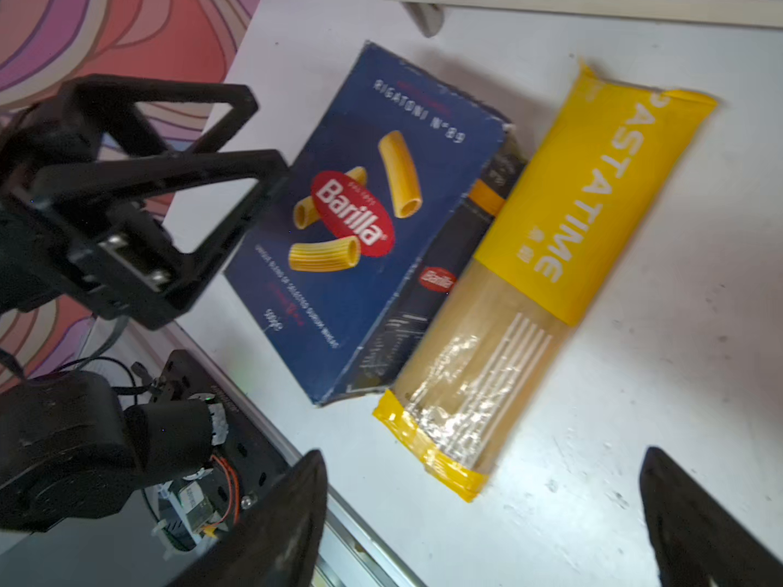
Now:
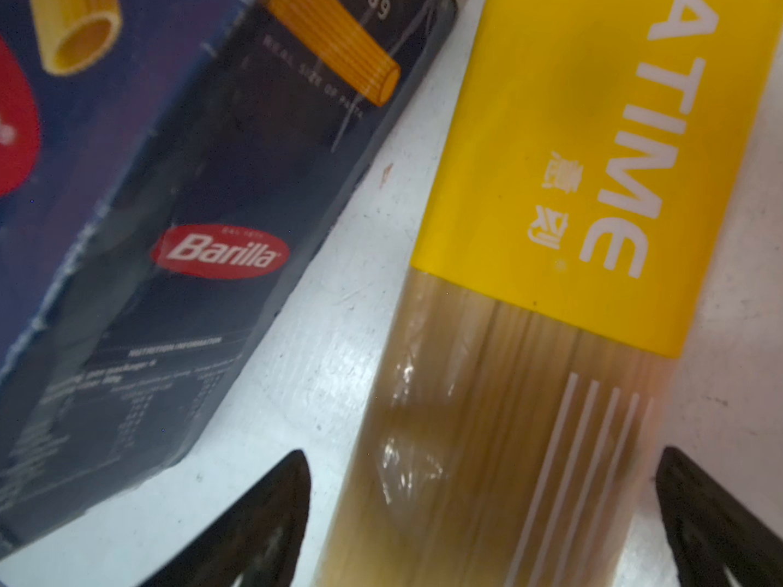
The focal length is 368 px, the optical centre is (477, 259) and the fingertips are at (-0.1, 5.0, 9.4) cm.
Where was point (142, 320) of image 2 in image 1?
[410, 302]
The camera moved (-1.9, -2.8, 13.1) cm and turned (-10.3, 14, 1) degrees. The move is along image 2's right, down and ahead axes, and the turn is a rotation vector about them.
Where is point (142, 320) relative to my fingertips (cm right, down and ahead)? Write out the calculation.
Same point in image 1: (410, 302)
Lens distortion: small
Corrected for the turn = (410, 302) rotated by (10.3, -14, -1) degrees = (311, 238)
Shift in x = 311 - 142 = 169 px
Pixels from centre = 311 - 477 = -166 px
Depth = (focal length * move right - pixels from centre * move ahead) / shift = (368 * (-1.9) - (-166) * 13.1) / 169 = (-699.2 - (-2174.6)) / 169 = 1475.4 / 169 = 8.7 cm
Right of the camera = (x - centre x) * depth / focal length = (142 - 477) * 8.7 / 368 = -7.9 cm
Down from the camera = (y - centre y) * depth / focal length = (320 - 259) * 8.7 / 368 = 1.4 cm
Offset = (right, down, depth) - fingertips = (-7.9, 1.4, 8.7) - (-0.1, 5.0, 9.4) = (-7.8, -3.6, -0.7) cm
Between the fingers? no
